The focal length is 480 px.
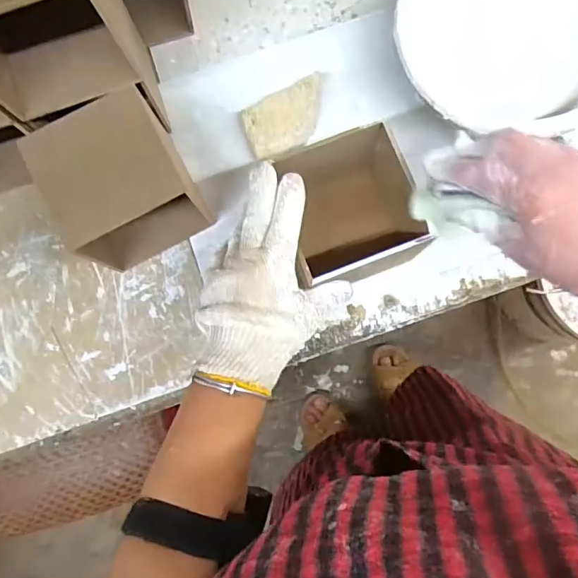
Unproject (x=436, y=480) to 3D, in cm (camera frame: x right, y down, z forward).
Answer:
(6.7, 8.8, 21.8)

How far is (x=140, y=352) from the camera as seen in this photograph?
19.29 inches

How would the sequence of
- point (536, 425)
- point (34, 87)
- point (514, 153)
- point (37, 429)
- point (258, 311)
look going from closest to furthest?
point (514, 153)
point (258, 311)
point (34, 87)
point (37, 429)
point (536, 425)

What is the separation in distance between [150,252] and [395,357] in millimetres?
743

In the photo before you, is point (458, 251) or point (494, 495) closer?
point (494, 495)

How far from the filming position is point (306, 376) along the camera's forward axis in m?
1.165

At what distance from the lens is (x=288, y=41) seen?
539mm

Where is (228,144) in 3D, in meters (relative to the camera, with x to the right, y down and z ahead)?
(-0.065, -0.156, 0.514)

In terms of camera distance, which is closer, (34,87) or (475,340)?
(34,87)

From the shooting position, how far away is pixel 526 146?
293 mm

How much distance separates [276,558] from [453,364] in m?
1.076

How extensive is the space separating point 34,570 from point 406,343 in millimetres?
1017

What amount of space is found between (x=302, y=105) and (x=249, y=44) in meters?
0.121

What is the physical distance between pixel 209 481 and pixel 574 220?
26.7 centimetres

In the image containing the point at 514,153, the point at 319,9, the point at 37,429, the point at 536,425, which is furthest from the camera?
the point at 536,425

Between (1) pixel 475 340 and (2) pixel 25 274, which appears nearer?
(2) pixel 25 274

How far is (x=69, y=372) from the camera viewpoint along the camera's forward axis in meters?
0.491

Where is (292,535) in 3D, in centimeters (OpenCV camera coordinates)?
(0.2, 11.0, 21.2)

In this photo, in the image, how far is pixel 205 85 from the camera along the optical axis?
532mm

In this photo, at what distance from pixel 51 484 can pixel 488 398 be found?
0.944 m

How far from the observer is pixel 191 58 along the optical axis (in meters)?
0.538

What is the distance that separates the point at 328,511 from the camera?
0.215 m

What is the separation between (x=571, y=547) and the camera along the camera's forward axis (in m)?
0.159
